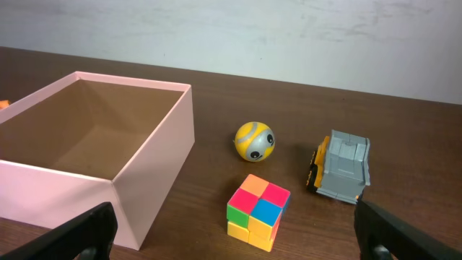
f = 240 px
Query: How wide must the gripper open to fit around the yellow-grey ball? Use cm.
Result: 5.8cm
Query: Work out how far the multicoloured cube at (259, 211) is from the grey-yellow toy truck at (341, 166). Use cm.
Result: 11.2cm
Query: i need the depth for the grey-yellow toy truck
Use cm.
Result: 26.5cm
